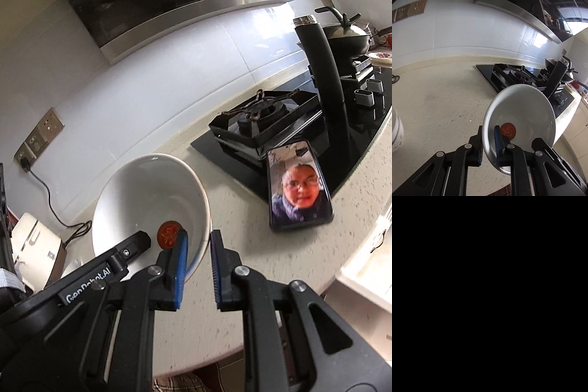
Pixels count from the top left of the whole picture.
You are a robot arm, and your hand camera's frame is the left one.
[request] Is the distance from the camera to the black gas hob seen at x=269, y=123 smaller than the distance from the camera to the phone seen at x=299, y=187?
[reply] No
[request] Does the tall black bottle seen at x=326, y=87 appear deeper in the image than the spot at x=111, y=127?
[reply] No
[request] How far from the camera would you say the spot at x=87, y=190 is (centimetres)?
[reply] 56.4 cm
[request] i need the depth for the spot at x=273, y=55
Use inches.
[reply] 19.8 in
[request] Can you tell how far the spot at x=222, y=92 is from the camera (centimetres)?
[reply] 53.7 cm
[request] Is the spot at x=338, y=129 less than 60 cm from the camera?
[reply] Yes
